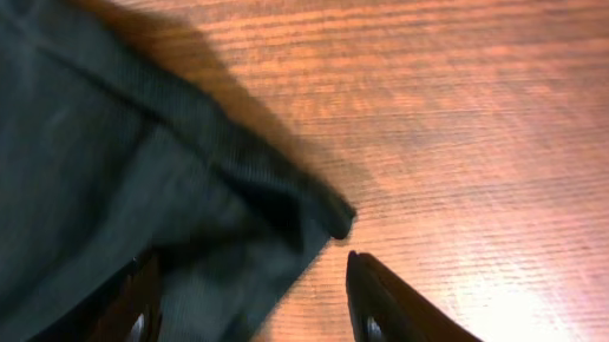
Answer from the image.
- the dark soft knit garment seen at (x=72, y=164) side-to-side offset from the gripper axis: 6.0 centimetres to the left
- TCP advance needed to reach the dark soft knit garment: 3.3 centimetres
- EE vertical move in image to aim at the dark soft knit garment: up
